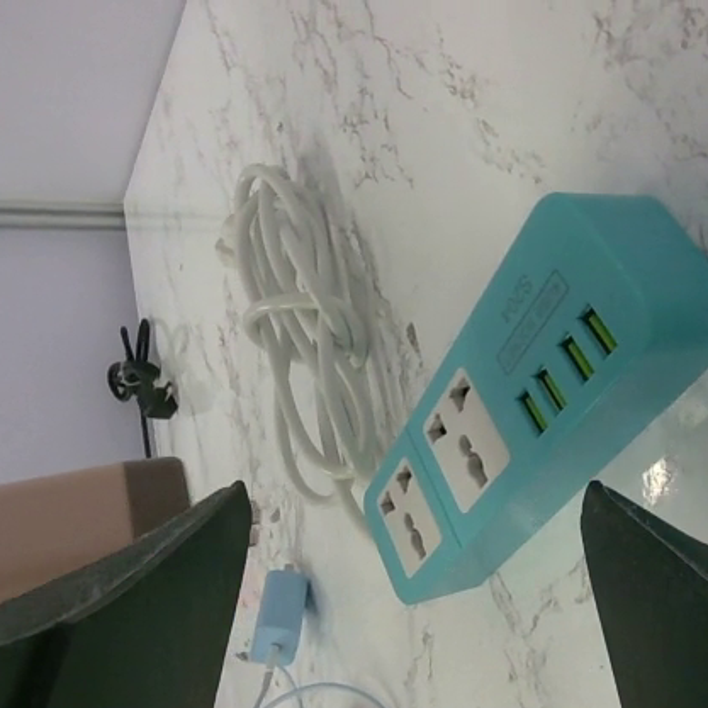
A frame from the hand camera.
Towing the teal power strip and the plug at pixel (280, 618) away from the lens together, is the teal power strip the trailing one? Answer: yes
Would a depth camera at this viewpoint give the teal power strip a greater depth reading than the plug? Answer: no
If I crop a thin strip at a time from the left side, which of the plug or the teal power strip stays in the picture longer? Answer: the teal power strip
If the photo were flipped horizontally, which side would the teal power strip be on, right or left? Answer: left
